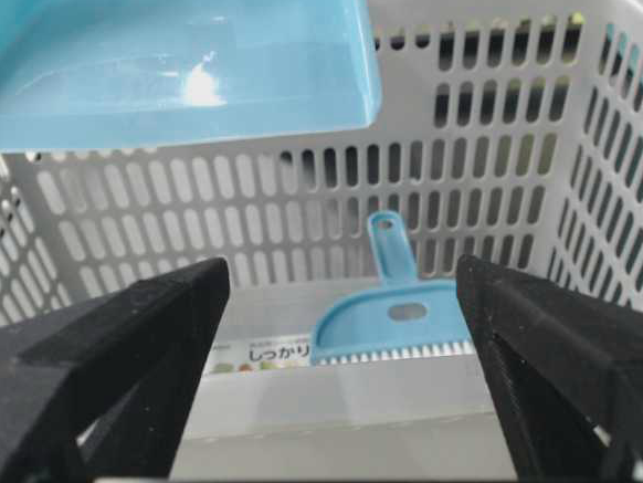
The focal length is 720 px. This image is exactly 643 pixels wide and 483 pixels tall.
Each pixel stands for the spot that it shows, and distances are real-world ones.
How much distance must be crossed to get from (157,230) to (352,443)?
33.4cm

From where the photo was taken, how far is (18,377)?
84 mm

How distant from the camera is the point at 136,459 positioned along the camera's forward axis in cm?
11.7

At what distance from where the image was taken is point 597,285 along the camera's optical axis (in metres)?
0.45

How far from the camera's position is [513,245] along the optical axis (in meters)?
0.53

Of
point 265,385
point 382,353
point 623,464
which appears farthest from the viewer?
point 382,353

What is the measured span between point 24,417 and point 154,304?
37mm

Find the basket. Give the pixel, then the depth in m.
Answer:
(510, 137), 0.480 m

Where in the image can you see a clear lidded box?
(345, 415)

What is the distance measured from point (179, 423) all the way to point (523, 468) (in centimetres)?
6.0

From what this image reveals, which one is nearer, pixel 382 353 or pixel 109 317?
pixel 109 317

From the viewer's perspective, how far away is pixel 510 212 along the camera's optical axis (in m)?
0.52

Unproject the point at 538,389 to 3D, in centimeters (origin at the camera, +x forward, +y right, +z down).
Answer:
(12.5, 3.8, 2.6)

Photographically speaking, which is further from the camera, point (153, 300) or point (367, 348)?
point (367, 348)

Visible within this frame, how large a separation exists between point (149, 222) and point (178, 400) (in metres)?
0.39

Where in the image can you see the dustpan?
(180, 61)

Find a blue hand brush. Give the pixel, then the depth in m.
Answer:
[394, 319], 0.418 m

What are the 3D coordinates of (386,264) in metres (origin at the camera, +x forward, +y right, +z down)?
(0.463, 0.042, 0.015)

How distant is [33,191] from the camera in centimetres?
47.6

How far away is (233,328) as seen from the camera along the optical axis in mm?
485

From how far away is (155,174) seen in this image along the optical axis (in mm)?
491
